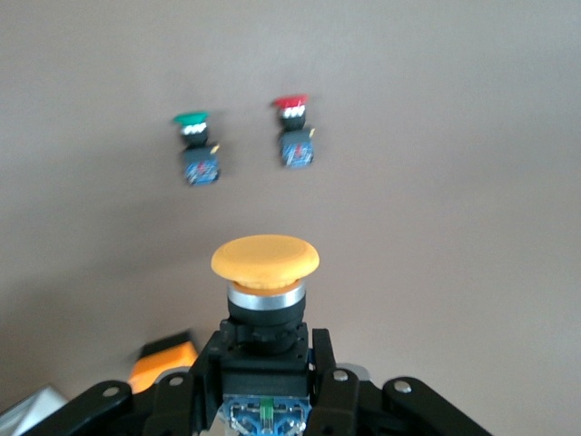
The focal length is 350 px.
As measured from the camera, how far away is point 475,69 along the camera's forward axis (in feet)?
1.418

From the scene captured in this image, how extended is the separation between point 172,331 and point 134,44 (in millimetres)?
362

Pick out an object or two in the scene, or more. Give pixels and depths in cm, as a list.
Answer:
- yellow cap [265, 259]: 12.8 cm

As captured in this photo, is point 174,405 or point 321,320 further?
point 321,320

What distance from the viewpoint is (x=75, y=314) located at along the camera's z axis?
1.499 feet

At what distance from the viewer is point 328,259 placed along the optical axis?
1.600 feet

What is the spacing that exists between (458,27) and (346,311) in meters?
0.397

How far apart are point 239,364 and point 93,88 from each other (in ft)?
1.222

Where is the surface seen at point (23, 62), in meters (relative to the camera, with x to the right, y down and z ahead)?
(-0.278, -0.162, 0.359)

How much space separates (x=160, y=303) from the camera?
18.52 inches

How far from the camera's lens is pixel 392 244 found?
49.6cm

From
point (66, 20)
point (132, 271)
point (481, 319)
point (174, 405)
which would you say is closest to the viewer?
point (174, 405)

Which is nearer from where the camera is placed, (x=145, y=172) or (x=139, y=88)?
(x=139, y=88)

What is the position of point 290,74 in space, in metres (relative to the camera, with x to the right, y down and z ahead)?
(-0.002, -0.166, 0.403)

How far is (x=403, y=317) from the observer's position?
541 millimetres

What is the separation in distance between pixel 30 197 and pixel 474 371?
0.712m

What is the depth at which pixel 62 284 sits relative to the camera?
17.37 inches

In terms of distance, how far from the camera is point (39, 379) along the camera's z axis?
0.478 m
